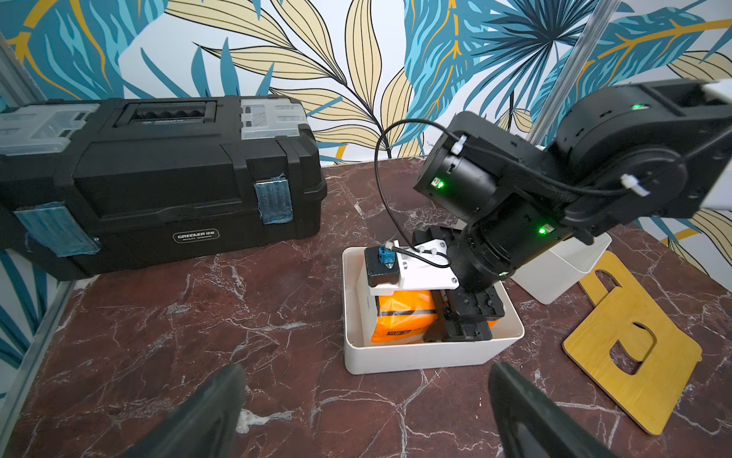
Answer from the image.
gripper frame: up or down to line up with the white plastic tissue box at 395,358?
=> In the gripper frame, pointing straight at the white plastic tissue box at 395,358 requires the gripper to move down.
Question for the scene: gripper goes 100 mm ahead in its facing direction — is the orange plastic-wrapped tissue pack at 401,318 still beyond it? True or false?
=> true
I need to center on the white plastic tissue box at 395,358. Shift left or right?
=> My answer: right.
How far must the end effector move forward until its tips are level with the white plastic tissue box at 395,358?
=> Around 143 mm forward.
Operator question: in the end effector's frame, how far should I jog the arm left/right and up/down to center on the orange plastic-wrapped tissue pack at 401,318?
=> The in-plane displacement from the gripper axis to the orange plastic-wrapped tissue pack at 401,318 amounts to 39 mm right and 120 mm down.
